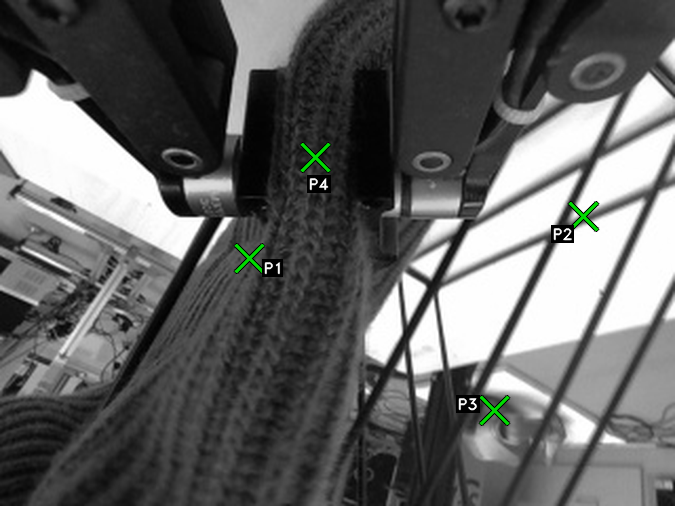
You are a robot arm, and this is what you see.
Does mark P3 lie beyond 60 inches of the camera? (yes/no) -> Yes.
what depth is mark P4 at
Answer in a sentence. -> The distance between the lens and mark P4 is 3.4 inches.
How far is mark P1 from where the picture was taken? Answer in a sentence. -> From the lens, mark P1 is about 3.5 inches away.
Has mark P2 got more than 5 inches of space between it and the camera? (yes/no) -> Yes.
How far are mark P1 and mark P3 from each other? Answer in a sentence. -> The distance separating mark P1 and mark P3 is roughly 87.4 inches.
